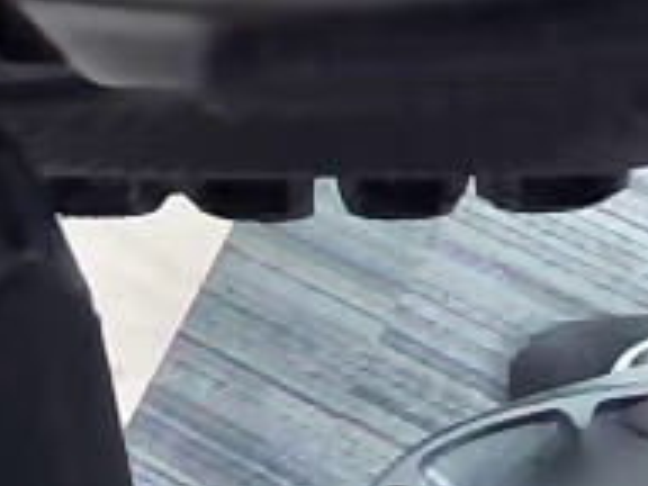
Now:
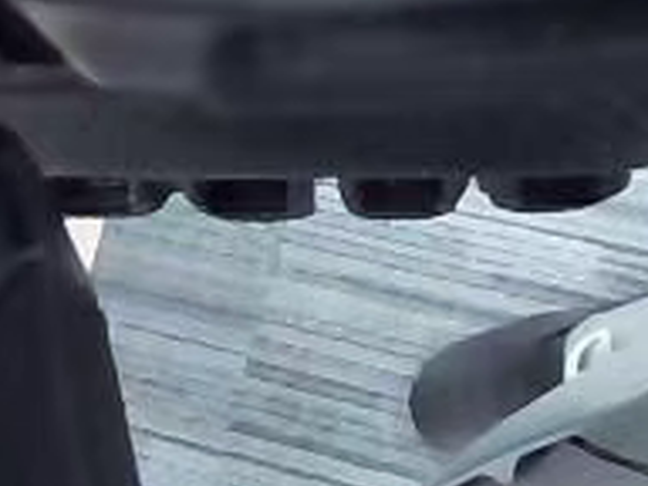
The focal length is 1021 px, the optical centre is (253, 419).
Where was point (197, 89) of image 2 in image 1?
on the gripper
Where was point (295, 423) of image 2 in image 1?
[424, 400]
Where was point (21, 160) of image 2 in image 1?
on the gripper
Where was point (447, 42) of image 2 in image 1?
on the gripper
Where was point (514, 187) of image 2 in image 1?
on the gripper
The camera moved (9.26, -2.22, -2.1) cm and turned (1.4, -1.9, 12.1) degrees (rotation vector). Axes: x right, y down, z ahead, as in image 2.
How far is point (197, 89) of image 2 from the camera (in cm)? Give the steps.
Match in image 1: it moves with the camera, so can't triangulate
Estimated depth ~ 6.7 cm
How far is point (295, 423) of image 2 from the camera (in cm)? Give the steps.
Match in image 1: (424, 400)
Lens distortion: small
With the camera's turn undone = (424, 400) rotated by (-1.4, 1.9, -12.1) degrees = (453, 386)
Disparity in x = 453 - 295 = 158 px
Pixels from centre = 453 - 253 = 200 px
Depth = (focal length * move right - pixels from centre * move ahead) / disparity = (1021 * 9.26 - 200 * (-2.1)) / 158 = (9454.46 - (-420)) / 158 = 9874.46 / 158 = 62.5 cm
